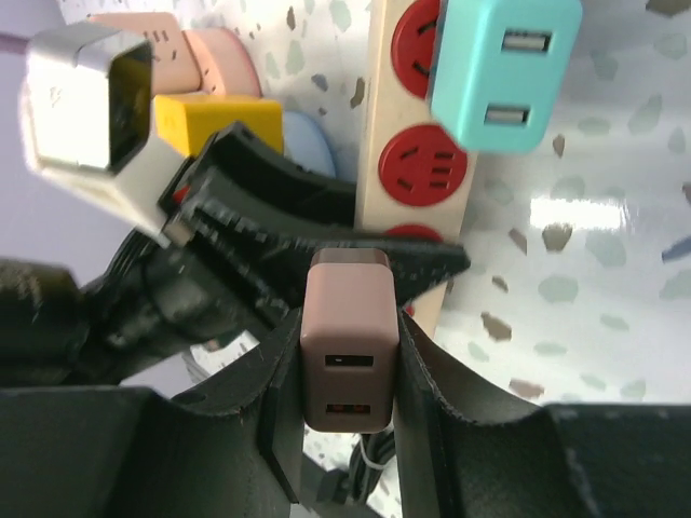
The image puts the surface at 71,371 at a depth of 19.3 cm.
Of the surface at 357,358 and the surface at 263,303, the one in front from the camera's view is the surface at 357,358.
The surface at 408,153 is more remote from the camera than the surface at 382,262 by 4.0 cm.
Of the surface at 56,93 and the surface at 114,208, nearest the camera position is the surface at 56,93.
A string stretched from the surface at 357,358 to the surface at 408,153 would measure 9.4 cm.
